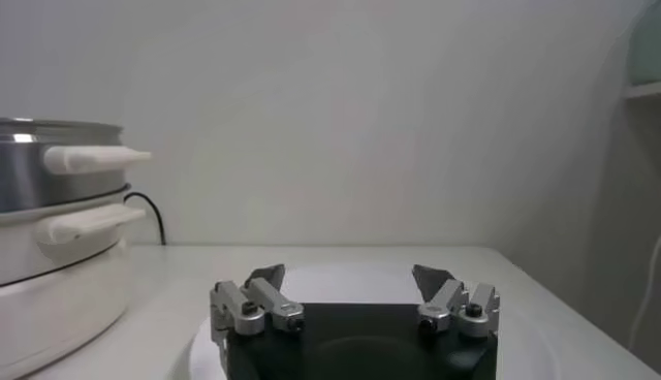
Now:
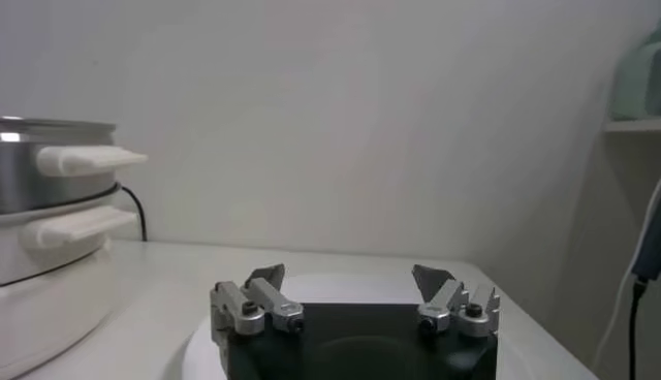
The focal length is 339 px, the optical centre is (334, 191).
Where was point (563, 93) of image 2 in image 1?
[574, 64]
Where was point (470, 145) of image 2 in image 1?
[479, 126]
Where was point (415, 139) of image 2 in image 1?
[422, 125]
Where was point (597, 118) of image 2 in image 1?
[613, 87]
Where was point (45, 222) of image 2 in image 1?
[57, 218]
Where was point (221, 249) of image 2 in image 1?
[236, 248]
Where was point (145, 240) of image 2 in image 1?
[163, 243]
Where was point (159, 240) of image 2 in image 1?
[177, 243]
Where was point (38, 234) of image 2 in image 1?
[51, 230]
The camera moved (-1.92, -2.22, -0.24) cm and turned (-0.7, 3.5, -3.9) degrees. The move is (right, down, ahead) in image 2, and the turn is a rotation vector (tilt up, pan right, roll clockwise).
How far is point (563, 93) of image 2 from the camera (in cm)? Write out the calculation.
Match in image 1: (574, 64)
Lens distortion: small
Without the rotation = (574, 64) rotated by (0.7, -3.5, 3.9) degrees = (553, 80)
Parallax in y = 80 - 93 = -13 px
Pixels from centre = 80 - 191 = -111 px
Depth = (focal length * move down - pixels from centre * move ahead) / parallax = (339 * (-2.22) - (-111) * (-0.24)) / (-13) = (-752.58 - 26.64) / (-13) = -779.22 / (-13) = 59.9 cm
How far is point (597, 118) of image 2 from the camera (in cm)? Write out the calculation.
Match in image 1: (613, 87)
Lens distortion: small
Without the rotation = (613, 87) rotated by (0.7, -3.5, 3.9) degrees = (587, 105)
Parallax in y = 105 - 118 = -13 px
Pixels from centre = 105 - 191 = -86 px
Depth = (focal length * move down - pixels from centre * move ahead) / parallax = (339 * (-2.22) - (-86) * (-0.24)) / (-13) = (-752.58 - 20.64) / (-13) = -773.22 / (-13) = 59.5 cm
